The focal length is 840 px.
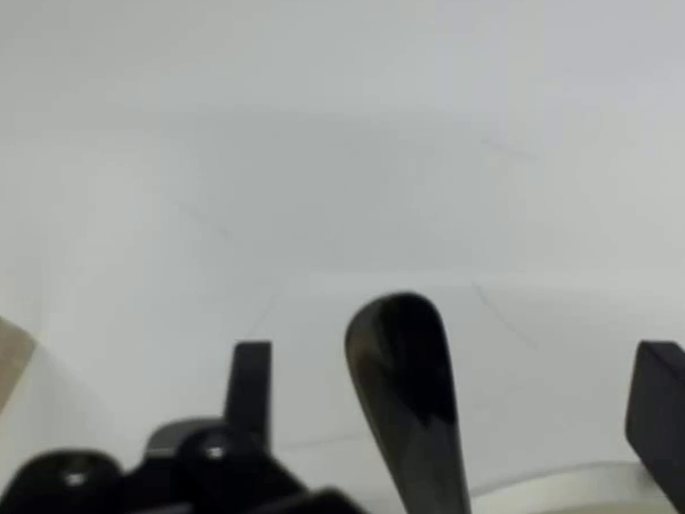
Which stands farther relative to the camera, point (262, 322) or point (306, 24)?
point (306, 24)

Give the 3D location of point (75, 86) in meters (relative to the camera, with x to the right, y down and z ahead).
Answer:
(-0.078, -0.050, 0.244)

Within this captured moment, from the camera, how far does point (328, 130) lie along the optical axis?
0.802 feet

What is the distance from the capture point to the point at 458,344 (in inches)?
9.02

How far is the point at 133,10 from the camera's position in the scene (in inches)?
9.90

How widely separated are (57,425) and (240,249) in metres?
0.068

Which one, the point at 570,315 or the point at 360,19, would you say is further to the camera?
the point at 360,19

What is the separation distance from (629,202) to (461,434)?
3.25 inches

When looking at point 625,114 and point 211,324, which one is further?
point 625,114

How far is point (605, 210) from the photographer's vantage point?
9.54 inches

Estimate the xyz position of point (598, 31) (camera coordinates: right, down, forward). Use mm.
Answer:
(76, -67, 258)

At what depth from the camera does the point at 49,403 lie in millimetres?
218

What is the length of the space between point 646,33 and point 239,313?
0.148m

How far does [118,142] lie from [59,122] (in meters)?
0.018

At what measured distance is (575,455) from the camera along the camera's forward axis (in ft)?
0.730

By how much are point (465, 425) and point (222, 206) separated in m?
0.090

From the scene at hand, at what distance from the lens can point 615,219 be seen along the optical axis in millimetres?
242

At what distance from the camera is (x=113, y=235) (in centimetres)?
23.2

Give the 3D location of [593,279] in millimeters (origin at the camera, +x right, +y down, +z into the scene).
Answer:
(69, 6, 237)

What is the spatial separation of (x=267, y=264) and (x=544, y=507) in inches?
3.76

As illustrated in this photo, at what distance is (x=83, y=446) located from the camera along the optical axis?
0.215m
